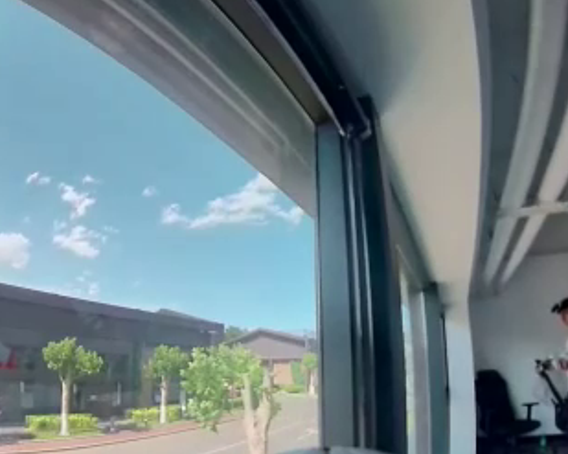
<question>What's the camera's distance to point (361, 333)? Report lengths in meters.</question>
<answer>~0.397 metres</answer>
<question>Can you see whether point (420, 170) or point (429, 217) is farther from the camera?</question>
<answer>Point (429, 217)</answer>
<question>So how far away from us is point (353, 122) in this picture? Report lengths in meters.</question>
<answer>~0.570 metres</answer>
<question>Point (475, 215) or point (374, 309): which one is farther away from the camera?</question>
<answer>Point (475, 215)</answer>
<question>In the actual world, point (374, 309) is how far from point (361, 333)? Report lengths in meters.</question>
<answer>~0.045 metres</answer>
